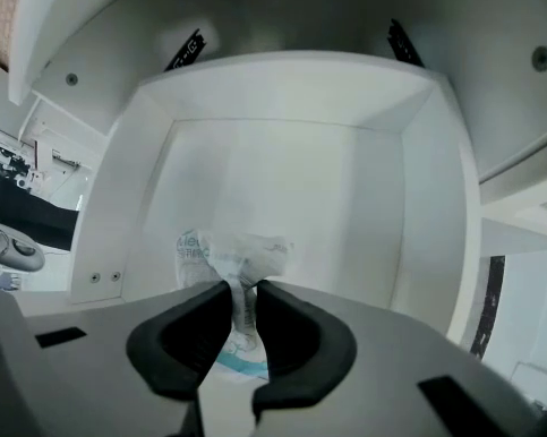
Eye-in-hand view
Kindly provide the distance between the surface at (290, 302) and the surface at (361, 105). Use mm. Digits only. 159
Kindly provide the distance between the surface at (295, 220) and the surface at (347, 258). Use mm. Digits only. 57
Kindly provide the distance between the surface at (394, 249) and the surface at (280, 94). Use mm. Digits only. 171
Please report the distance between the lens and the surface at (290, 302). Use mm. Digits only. 82
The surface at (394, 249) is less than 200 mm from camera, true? yes
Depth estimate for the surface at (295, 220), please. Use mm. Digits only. 156
